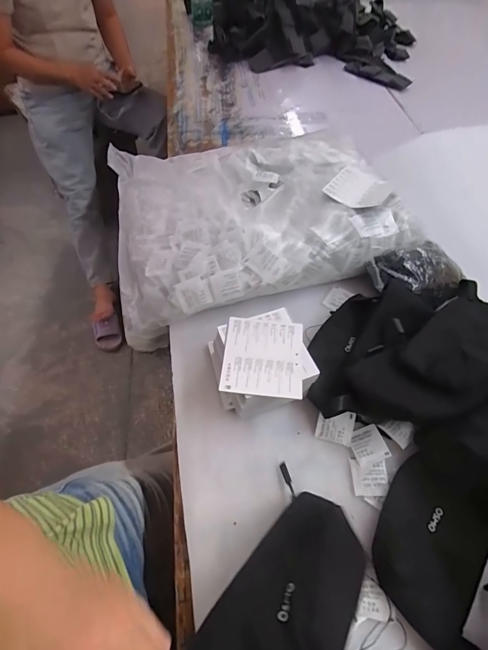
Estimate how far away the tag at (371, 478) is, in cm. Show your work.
Edges: (351, 478), (388, 478)
Actual span ≈ 4.0 cm
Span in the image = 388 - 351 = 37 px
Focal length ≈ 360 px
Distance from the camera = focal length * actual span / span in the image = 360 * 4.0 / 37 = 38.9 cm
